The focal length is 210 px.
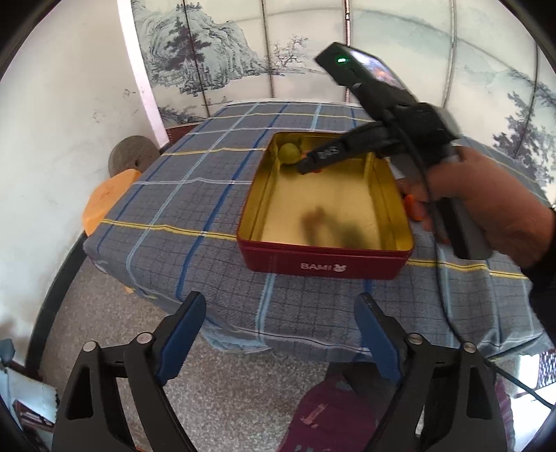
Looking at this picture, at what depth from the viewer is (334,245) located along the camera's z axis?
0.803ft

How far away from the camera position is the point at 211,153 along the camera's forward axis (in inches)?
16.15

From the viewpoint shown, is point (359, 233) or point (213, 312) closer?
point (213, 312)

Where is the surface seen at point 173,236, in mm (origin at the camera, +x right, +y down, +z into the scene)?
(-147, 2, 273)

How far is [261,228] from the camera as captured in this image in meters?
0.267

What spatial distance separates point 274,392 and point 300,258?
2.263 feet

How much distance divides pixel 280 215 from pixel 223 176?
5.65 inches

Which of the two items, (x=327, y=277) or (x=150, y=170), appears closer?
(x=327, y=277)

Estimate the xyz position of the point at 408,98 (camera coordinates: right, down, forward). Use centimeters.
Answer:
(9.5, -9.9, 11.0)

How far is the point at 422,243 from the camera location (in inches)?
9.09

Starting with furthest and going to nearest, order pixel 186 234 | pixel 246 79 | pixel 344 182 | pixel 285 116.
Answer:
pixel 246 79
pixel 285 116
pixel 344 182
pixel 186 234

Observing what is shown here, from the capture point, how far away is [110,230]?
297mm

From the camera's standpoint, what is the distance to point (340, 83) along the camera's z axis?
0.436ft

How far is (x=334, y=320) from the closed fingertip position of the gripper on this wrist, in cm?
9.1

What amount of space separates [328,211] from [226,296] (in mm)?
168

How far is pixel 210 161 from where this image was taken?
1.275 feet

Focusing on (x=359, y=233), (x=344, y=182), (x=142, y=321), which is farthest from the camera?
(x=142, y=321)

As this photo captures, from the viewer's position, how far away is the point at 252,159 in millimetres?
378

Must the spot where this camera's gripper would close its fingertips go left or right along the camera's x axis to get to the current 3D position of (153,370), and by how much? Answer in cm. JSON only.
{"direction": "left", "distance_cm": 4.4}

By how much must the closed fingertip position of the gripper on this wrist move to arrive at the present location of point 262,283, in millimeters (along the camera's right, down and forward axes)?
(-17, 16, 91)

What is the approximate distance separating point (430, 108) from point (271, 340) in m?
0.237

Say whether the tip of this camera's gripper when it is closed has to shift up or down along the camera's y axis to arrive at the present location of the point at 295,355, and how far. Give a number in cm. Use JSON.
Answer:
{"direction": "down", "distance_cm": 9.3}

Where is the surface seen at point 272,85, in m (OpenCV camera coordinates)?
(-0.039, -0.896, 1.047)

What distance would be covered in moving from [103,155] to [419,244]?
1756 mm

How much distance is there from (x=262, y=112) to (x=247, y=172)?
0.326m

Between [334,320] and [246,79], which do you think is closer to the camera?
[334,320]

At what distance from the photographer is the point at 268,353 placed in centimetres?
71.9
